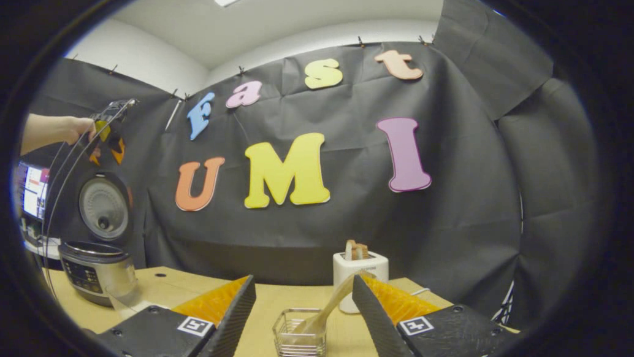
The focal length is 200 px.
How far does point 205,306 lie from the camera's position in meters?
0.074

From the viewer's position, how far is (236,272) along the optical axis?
69.9 centimetres

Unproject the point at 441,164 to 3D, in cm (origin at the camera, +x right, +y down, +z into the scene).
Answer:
(43.5, -7.0, 61.0)

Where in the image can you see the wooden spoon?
(330, 307)

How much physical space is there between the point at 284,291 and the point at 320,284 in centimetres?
13.1

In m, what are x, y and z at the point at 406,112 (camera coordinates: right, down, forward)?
(0.347, -0.301, 0.700)

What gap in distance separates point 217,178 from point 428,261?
0.952m

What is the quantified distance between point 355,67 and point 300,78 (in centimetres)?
29.1

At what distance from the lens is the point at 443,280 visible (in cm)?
50.2

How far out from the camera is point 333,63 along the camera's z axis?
920mm

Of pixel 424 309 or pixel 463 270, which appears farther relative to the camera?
pixel 463 270

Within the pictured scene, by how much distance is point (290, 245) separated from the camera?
678mm

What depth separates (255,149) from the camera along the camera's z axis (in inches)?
33.63

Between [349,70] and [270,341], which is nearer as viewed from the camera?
[270,341]

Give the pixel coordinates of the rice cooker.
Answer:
(95,267)

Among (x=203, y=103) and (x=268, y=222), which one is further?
(x=203, y=103)

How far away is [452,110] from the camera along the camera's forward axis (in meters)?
0.636

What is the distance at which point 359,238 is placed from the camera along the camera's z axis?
0.634 meters

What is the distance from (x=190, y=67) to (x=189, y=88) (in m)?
0.362

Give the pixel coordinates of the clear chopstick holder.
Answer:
[298,337]
